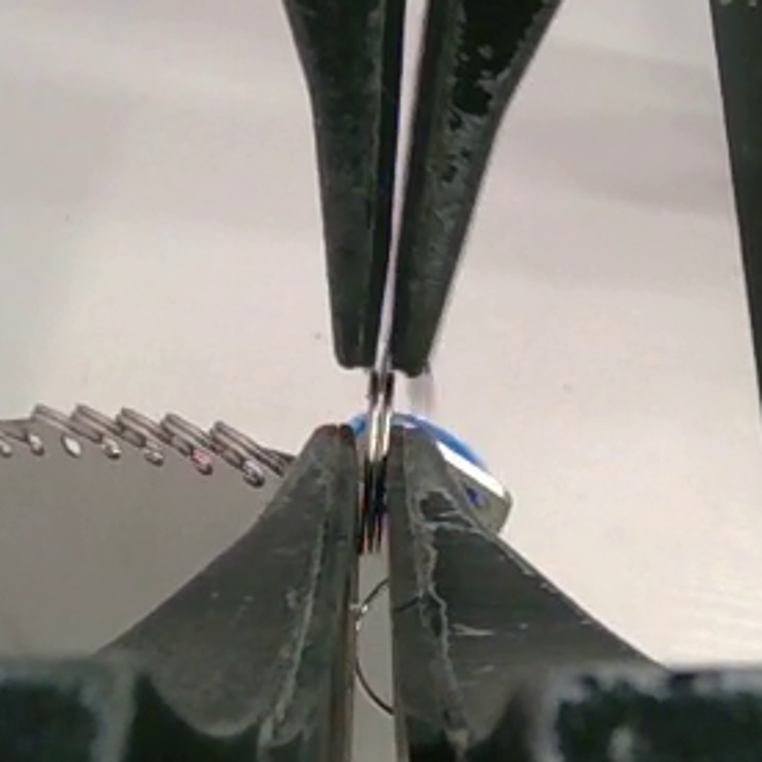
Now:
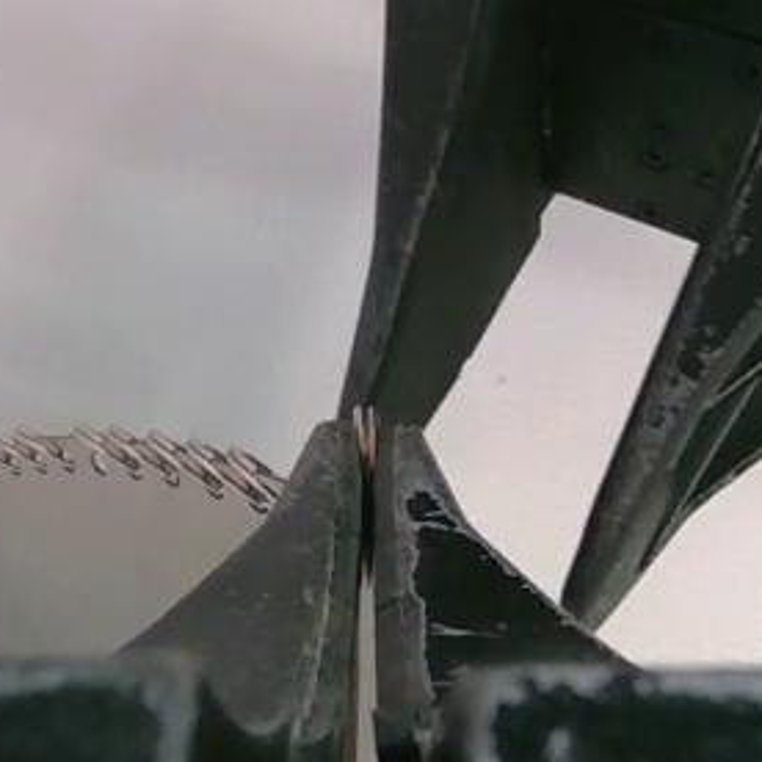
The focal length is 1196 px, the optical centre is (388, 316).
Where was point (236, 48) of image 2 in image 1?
[44, 67]
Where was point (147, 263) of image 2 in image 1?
out of view
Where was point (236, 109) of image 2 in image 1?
[46, 122]
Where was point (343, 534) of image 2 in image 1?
on the gripper
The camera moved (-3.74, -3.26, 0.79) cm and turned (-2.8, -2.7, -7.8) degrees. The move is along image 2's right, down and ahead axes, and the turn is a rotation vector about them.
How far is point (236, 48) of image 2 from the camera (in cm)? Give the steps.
Same point in image 1: (44, 67)
Lens distortion: small
Corrected for the turn = (44, 67) rotated by (2.8, 2.7, 7.8) degrees = (141, -32)
Disparity in x = 141 - 236 = -95 px
Pixels from centre = 141 - 388 = -247 px
Depth = (focal length * move right - pixels from centre * move ahead) / disparity = (1196 * (-3.74) - (-247) * 0.79) / (-95) = (-4473.04 - (-195.13)) / (-95) = -4277.91 / (-95) = 45.0 cm
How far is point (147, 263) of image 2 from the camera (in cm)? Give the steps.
Same point in image 1: out of view, so can't triangulate
Estimated depth ~ 37.0 cm
